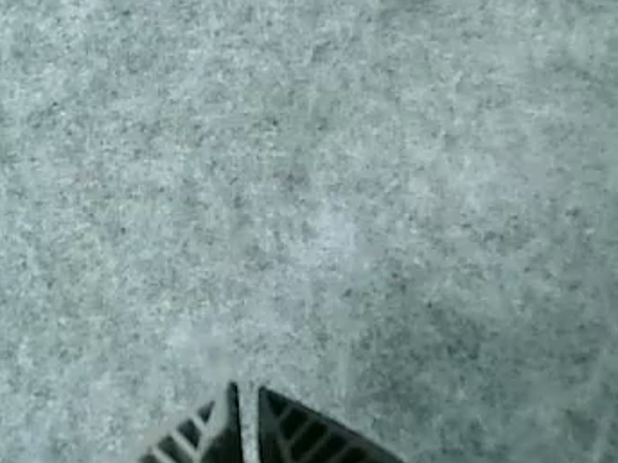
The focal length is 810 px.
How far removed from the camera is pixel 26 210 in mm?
181

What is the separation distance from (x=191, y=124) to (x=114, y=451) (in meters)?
0.070

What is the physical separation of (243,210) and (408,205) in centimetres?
3.4

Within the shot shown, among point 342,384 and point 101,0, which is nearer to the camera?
point 342,384

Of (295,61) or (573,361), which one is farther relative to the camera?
(295,61)

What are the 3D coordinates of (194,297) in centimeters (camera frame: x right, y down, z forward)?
(-2.4, 1.4, 16.7)

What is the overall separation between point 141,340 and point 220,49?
0.064 metres

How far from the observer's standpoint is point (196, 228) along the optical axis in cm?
17.0

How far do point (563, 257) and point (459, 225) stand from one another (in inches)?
0.80

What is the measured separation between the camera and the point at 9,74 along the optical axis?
0.189 meters

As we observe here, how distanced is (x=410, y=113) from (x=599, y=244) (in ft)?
0.147

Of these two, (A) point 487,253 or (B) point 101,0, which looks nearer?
(A) point 487,253

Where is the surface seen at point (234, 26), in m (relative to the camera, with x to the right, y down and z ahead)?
(-0.016, -0.044, 0.178)

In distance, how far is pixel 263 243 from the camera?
166mm

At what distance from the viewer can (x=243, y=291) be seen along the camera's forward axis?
0.540 feet

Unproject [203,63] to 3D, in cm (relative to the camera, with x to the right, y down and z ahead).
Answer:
(-2.2, -3.6, 17.8)

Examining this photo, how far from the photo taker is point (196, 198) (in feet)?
0.563

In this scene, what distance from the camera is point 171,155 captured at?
0.175m

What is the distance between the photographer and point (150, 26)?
0.600 ft

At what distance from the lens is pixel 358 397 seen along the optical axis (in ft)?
0.505

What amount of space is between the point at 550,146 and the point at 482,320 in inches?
1.41
